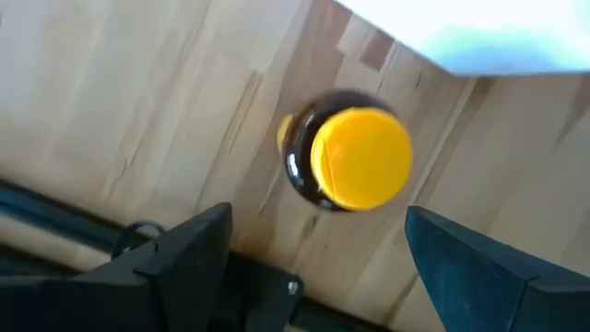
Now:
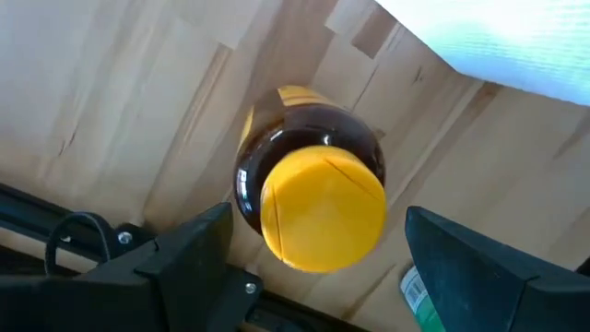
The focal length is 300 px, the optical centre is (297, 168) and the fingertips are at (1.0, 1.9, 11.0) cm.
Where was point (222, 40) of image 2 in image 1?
[255, 67]
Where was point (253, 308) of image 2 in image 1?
[296, 311]
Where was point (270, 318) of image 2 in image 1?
[315, 321]
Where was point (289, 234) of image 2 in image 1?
[338, 170]
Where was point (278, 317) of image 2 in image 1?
[323, 319]
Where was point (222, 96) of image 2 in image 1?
[256, 114]
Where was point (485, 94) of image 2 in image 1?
[479, 93]
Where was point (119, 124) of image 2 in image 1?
[171, 145]
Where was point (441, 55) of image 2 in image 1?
[435, 60]
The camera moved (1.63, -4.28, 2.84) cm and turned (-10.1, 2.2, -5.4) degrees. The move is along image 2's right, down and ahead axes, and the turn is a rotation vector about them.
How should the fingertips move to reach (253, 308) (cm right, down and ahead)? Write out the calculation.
Same point in image 1: (296, 311)
Lens distortion: small
Without the rotation = (296, 311) rotated by (10.1, -2.2, 5.4) degrees = (275, 250)
Parallax in y = 250 - 308 = -58 px
Pixels from centre = 250 - 168 = 82 px
Depth = (focal length * move down - pixels from centre * move ahead) / parallax = (300 * (-4.28) - 82 * 2.84) / (-58) = (-1284 - 232.88) / (-58) = -1516.88 / (-58) = 26.2 cm
Right of the camera = (x - centre x) * depth / focal length = (253 - 297) * 26.2 / 300 = -3.8 cm
Down from the camera = (y - centre y) * depth / focal length = (308 - 168) * 26.2 / 300 = 12.2 cm
Offset = (right, down, depth) - fingertips = (-3.8, 12.2, 26.2) - (1.0, 1.9, 11.0) = (-4.8, 10.3, 15.2) cm
Between the fingers? no
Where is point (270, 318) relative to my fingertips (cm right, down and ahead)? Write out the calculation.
Same point in image 1: (315, 321)
Lens distortion: small
Without the rotation = (315, 321) rotated by (10.1, -2.2, 5.4) degrees = (292, 260)
Parallax in y = 260 - 318 = -58 px
Pixels from centre = 260 - 168 = 92 px
Depth = (focal length * move down - pixels from centre * move ahead) / parallax = (300 * (-4.28) - 92 * 2.84) / (-58) = (-1284 - 261.28) / (-58) = -1545.28 / (-58) = 26.6 cm
Right of the camera = (x - centre x) * depth / focal length = (270 - 297) * 26.6 / 300 = -2.4 cm
Down from the camera = (y - centre y) * depth / focal length = (318 - 168) * 26.6 / 300 = 13.3 cm
Offset = (right, down, depth) - fingertips = (-2.4, 13.3, 26.6) - (1.0, 1.9, 11.0) = (-3.4, 11.4, 15.6) cm
Between the fingers? no
